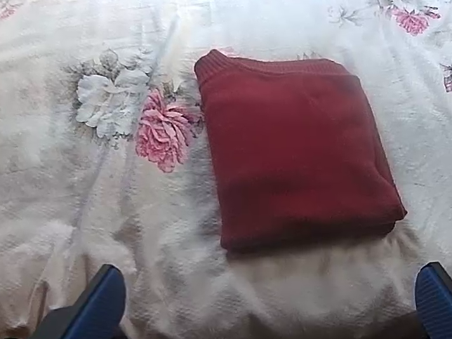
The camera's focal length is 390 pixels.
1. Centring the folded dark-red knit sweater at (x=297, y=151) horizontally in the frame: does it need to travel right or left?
Left.
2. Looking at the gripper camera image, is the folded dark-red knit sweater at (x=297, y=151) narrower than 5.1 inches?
Nope.
